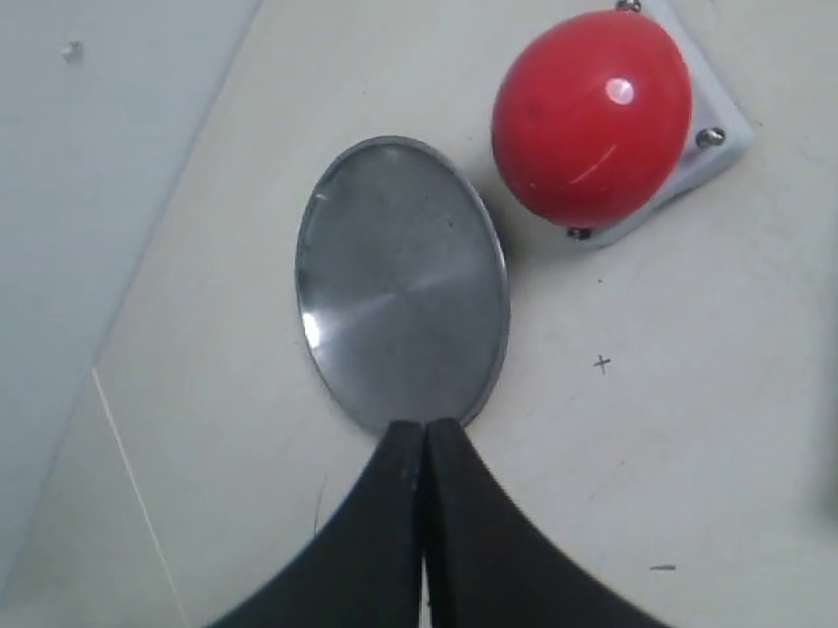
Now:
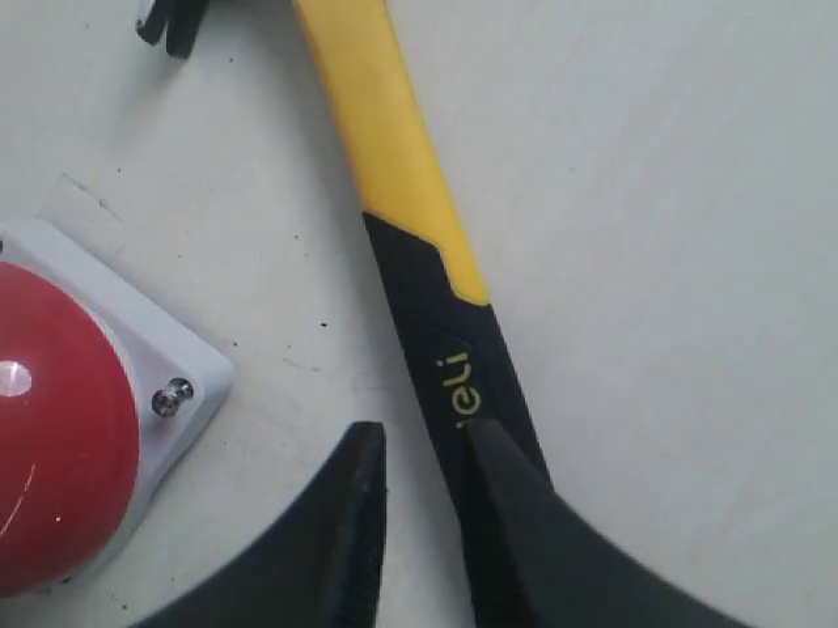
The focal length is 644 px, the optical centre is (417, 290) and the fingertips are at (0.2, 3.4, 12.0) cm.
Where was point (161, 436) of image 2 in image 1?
[690, 163]
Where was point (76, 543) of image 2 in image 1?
[606, 209]
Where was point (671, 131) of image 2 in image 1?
out of view
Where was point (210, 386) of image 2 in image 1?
[735, 143]
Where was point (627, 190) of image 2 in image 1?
out of view
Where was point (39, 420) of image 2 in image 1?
[627, 122]
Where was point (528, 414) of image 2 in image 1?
out of view
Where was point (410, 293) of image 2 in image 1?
out of view
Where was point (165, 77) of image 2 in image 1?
out of view
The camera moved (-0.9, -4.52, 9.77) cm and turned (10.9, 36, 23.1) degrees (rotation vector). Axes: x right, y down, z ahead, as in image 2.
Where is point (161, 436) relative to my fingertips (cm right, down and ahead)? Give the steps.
Match in image 1: (690, 163)
Lens distortion: small
With the camera's turn undone = (690, 163) rotated by (-10.9, -36, -23.1) degrees = (233, 280)
Disparity in y = 280 - 436 = -156 px
Pixels from centre = 280 - 290 = -10 px
Depth = (focal length · move down - pixels from centre · move ahead) / disparity = (644 · (-4.52) - (-10) · 9.77) / (-156) = (-2910.88 - (-97.7)) / (-156) = -2813.18 / (-156) = 18.0 cm
Right of the camera = (x - centre x) · depth / focal length = (161 - 417) · 18.0 / 644 = -7.2 cm
Down from the camera = (y - centre y) · depth / focal length = (436 - 290) · 18.0 / 644 = 4.1 cm
Offset = (right, down, depth) - fingertips = (-7.2, 4.1, 18.0) - (0.2, 3.4, 12.0) = (-7.4, 0.7, 6.0) cm
Between the fingers? no
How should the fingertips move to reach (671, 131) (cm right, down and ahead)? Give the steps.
Match in image 1: out of view, so can't triangulate
Depth ≈ 19.1 cm
Right of the camera = (x - centre x) · depth / focal length = (671 - 417) · 19.1 / 644 = 7.5 cm
Down from the camera = (y - centre y) · depth / focal length = (131 - 290) · 19.1 / 644 = -4.7 cm
Offset = (right, down, depth) - fingertips = (7.5, -4.7, 19.1) - (0.2, 3.4, 12.0) = (7.3, -8.1, 7.1) cm
Between the fingers? no
